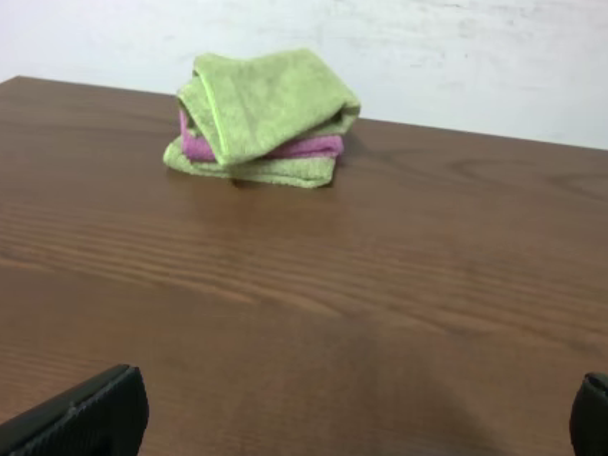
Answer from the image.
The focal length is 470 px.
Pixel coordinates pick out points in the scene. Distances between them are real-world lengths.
The estimated distance from the spot at (152, 190) to the spot at (95, 149) is 11.4 centimetres.
The spot at (25, 40) lies at roughly 70.4 centimetres from the camera.
Of the two, the spot at (95, 149) and the spot at (185, 3), the one nearest the camera is the spot at (95, 149).
Between the spot at (582, 420) and the spot at (152, 190), the one closer to the camera is the spot at (582, 420).
Measured from the camera, the farther of the spot at (22, 390) and the spot at (531, 175) is the spot at (531, 175).
